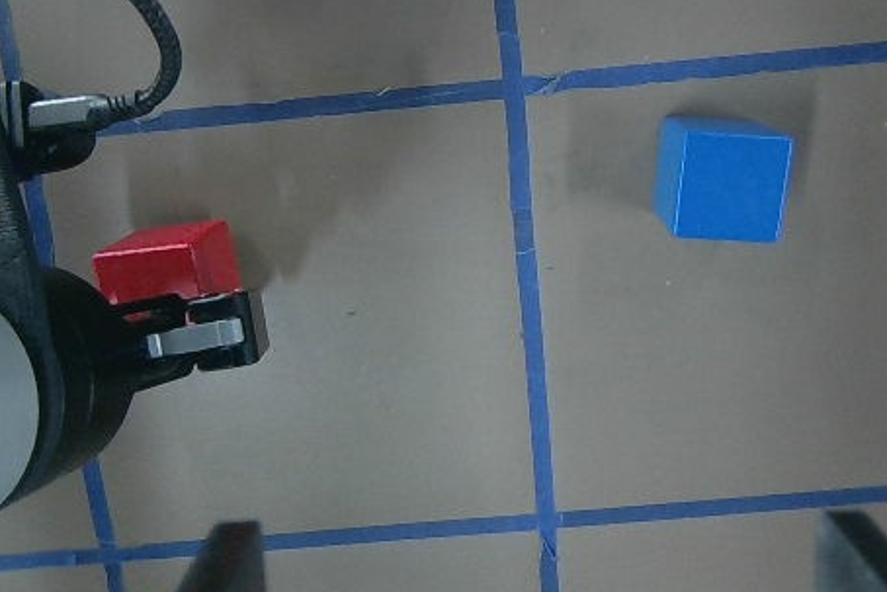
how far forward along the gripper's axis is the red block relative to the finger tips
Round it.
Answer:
~25 cm
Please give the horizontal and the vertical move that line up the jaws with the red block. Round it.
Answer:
left 14 cm and up 1 cm
